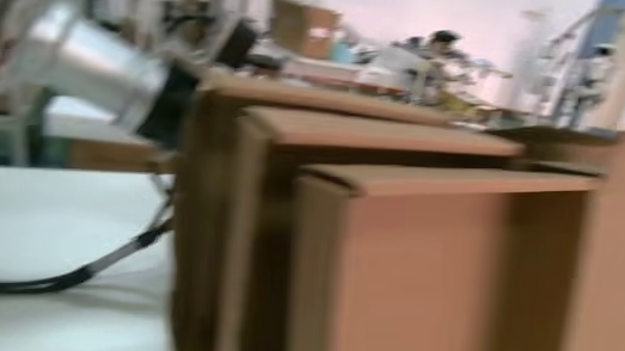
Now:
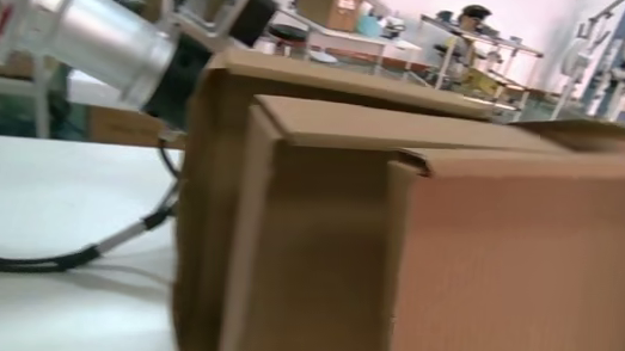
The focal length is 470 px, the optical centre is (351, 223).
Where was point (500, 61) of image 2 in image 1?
[470, 83]
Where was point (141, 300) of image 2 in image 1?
[136, 315]
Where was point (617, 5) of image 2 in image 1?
[577, 27]
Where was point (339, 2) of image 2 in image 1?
[312, 32]
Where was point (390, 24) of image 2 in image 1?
[362, 51]
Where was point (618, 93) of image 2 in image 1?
[586, 110]
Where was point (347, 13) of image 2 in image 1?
[320, 42]
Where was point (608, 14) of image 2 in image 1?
[570, 36]
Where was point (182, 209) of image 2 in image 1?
[178, 221]
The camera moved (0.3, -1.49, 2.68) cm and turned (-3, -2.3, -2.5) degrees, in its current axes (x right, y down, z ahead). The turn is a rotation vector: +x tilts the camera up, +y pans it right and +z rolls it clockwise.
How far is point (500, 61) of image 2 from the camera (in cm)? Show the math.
Same point in image 1: (470, 83)
Lens distortion: small
With the camera's turn undone = (470, 83) rotated by (3, 2.3, 2.5) degrees = (499, 60)
Shift in x = 499 - 500 = -1 px, too small to triangulate
Estimated depth ~ 519.1 cm
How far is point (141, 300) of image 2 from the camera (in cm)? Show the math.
Same point in image 1: (136, 315)
Lens distortion: small
With the camera's turn undone = (136, 315) rotated by (3, 2.3, 2.5) degrees = (157, 280)
Shift in y = 280 - 300 = -20 px
Pixels from centre = 280 - 223 = 57 px
Depth = (focal length * move down - pixels from centre * move ahead) / shift = (470 * (-1.49) - 57 * 2.68) / (-20) = (-700.3 - 152.76) / (-20) = -853.06 / (-20) = 42.7 cm
